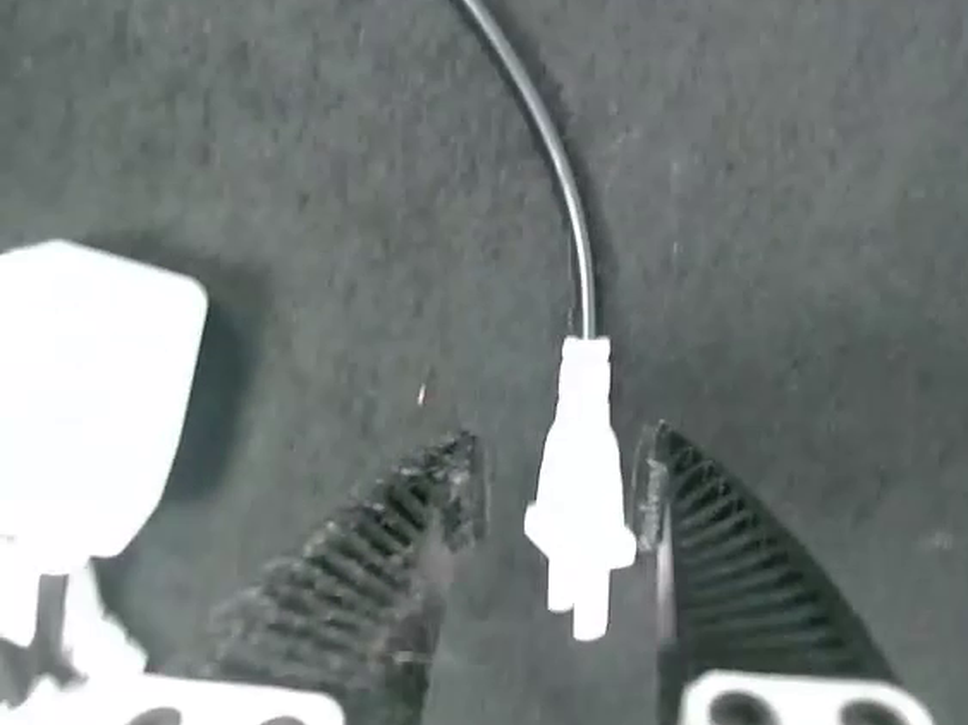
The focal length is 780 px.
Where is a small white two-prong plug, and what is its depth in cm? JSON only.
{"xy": [583, 485], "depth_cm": 13.6}
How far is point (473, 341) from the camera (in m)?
0.141
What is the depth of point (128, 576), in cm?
15.6
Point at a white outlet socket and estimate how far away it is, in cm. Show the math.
Position in the image: (86, 397)
Endpoints: (104, 253), (104, 557)
Apparent size = 557 − 253 = 304 px
True size ≈ 5.2 cm
Distance = focal length × true size ÷ apparent size = 780 × 5.2 ÷ 304 = 13.3 cm
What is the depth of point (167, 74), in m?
0.128
